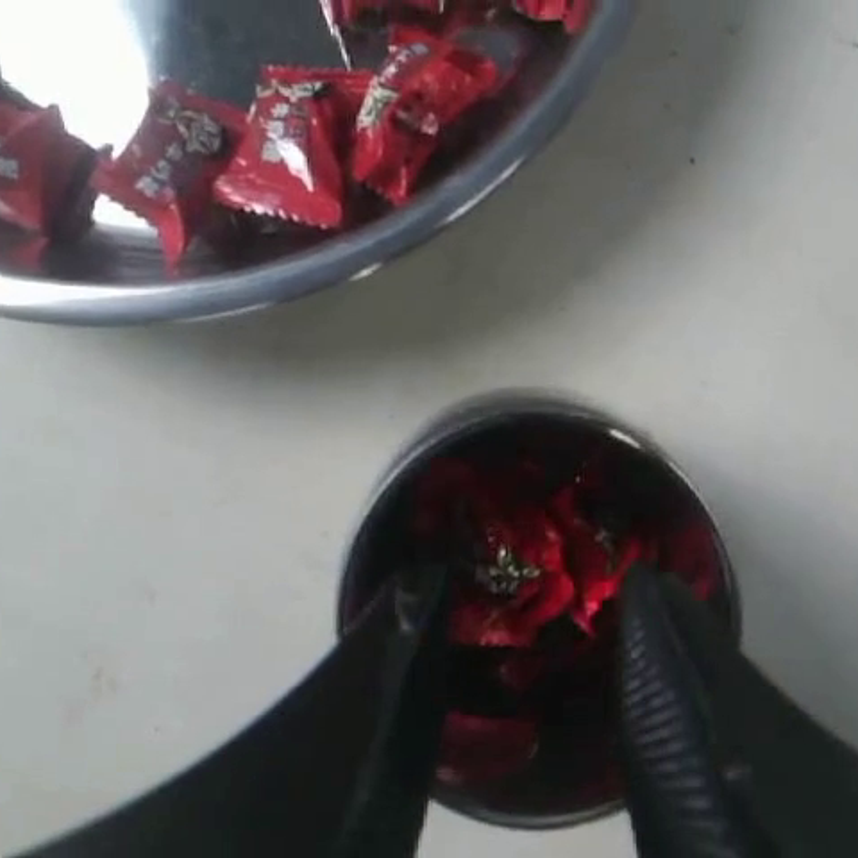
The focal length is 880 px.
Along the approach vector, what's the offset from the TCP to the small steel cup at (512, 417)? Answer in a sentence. Moving straight along its axis, the tool tip reaches the level of the small steel cup at (512, 417) after 1.5 in.
